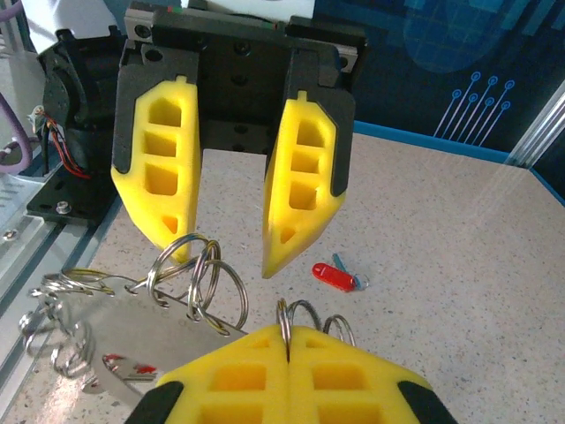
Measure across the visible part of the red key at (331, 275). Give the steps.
Real size ~ 4.9 cm
Edge pixels: (312, 267), (355, 286)
Apparent size = sqrt((355 - 312)**2 + (286 - 267)**2) = 47 px
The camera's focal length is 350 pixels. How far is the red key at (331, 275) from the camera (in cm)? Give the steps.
Depth = focal length * real size / apparent size = 350 * 4.9 / 47 = 36.5 cm
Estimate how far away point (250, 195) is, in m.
0.445
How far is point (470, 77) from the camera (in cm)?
66.5
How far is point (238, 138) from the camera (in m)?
0.169
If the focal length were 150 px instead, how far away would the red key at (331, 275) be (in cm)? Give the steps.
Depth = focal length * real size / apparent size = 150 * 4.9 / 47 = 15.6 cm
